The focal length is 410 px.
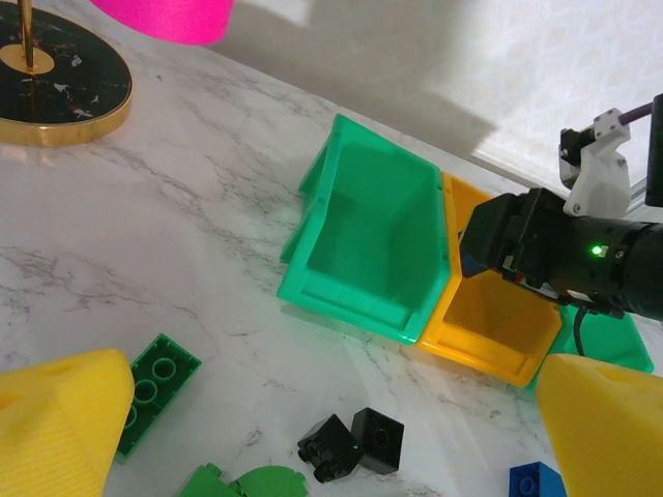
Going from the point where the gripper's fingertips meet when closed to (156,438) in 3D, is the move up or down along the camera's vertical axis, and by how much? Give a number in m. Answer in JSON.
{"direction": "down", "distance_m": 0.082}

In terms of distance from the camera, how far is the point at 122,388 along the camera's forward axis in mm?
92

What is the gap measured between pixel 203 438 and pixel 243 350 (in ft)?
0.209

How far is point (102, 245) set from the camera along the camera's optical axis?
286mm

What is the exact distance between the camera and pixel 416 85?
56.5cm

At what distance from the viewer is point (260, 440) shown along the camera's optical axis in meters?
0.260

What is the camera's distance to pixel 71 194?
0.977ft

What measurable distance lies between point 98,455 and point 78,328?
197mm

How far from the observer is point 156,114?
384mm

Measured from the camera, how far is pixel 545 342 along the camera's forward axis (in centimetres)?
35.0

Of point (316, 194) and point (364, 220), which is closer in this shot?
point (316, 194)

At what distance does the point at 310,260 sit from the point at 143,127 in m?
0.194

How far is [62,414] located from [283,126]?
425 mm

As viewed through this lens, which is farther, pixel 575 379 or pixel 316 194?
pixel 316 194

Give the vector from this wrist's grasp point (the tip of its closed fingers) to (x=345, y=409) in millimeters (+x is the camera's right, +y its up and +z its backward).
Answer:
(10, -91, -205)

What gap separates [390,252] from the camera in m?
0.419

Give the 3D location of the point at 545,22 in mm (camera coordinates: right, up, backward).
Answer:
(268, 280, -500)

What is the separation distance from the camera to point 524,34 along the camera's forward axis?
512 millimetres

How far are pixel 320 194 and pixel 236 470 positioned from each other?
0.193 meters

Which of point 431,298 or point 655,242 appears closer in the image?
point 655,242

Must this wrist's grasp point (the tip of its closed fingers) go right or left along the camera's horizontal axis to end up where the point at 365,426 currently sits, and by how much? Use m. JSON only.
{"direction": "right", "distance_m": 0.023}

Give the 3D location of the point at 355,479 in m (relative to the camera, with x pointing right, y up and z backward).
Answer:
(0.017, -0.159, -0.274)

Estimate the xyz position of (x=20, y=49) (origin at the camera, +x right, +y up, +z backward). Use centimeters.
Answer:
(-25.1, 16.0, -32.6)

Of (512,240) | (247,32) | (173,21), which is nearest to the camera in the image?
(173,21)

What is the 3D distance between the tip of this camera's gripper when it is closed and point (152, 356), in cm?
18.5

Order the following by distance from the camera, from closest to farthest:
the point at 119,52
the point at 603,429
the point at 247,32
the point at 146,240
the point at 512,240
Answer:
the point at 603,429 < the point at 512,240 < the point at 146,240 < the point at 119,52 < the point at 247,32

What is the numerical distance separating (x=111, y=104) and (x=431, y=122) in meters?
0.442
